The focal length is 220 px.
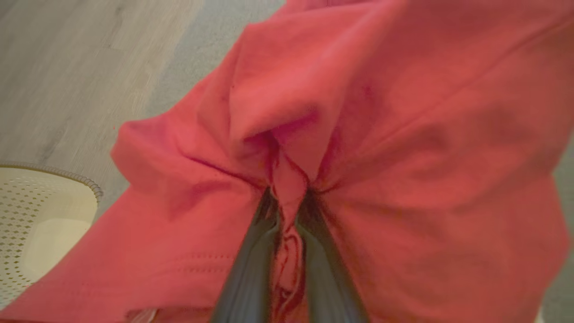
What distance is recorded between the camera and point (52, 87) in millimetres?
586

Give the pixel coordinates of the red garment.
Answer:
(359, 112)

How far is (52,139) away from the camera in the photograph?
0.545 m

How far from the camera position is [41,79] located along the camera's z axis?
585 mm

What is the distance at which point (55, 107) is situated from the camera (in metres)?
0.568

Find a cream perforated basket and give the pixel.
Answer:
(40, 224)
